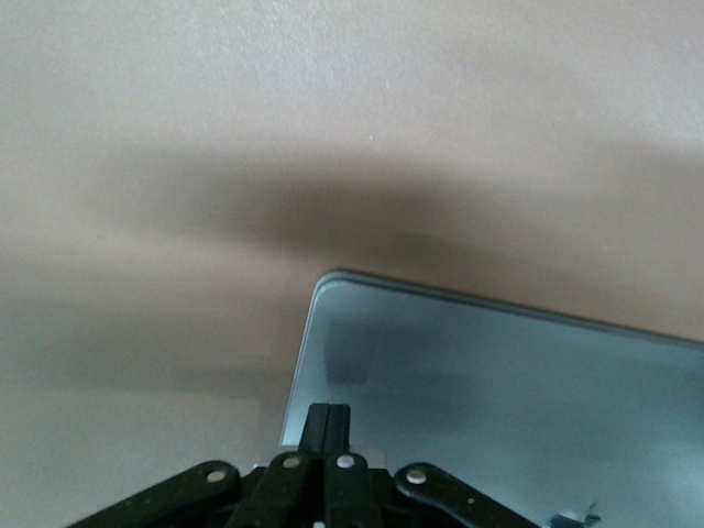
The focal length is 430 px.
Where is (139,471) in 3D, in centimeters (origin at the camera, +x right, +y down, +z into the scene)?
(-9.9, 9.2, 19.2)

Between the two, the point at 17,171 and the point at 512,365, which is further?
the point at 512,365

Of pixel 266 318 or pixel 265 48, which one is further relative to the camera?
pixel 266 318

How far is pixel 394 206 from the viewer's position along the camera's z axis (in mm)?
160

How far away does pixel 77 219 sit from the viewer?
152mm

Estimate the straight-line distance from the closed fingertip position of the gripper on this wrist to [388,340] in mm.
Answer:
42

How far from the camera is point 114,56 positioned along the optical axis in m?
0.135

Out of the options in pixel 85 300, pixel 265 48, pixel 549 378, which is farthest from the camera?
pixel 549 378

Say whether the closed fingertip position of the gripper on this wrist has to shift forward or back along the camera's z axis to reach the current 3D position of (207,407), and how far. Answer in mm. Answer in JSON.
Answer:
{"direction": "forward", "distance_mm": 19}

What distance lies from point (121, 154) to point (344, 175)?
0.077 m

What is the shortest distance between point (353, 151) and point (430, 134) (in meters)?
0.028

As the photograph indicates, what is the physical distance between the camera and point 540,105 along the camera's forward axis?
151mm

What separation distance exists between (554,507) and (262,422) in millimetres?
152

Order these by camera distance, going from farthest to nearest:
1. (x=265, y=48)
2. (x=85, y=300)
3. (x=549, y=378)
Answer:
(x=549, y=378) → (x=85, y=300) → (x=265, y=48)

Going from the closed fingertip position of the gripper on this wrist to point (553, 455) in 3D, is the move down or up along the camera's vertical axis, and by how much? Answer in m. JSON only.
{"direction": "down", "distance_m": 0.026}

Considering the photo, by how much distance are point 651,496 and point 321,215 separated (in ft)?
0.723

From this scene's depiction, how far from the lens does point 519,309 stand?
176 millimetres

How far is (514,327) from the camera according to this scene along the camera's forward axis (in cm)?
17.4

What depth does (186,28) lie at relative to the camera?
134 millimetres

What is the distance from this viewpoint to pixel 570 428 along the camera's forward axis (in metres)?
0.195

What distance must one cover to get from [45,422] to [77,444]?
1.6cm

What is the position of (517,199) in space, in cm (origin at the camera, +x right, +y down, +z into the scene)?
(6.2, -2.6, 16.2)

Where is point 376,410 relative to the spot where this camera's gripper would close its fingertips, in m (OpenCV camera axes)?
(0.020, -0.001, 0.019)

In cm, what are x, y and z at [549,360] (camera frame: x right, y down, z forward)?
(8.3, 3.9, 18.1)

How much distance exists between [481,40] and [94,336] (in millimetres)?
181

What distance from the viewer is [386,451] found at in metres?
0.191

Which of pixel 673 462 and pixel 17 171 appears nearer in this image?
pixel 17 171
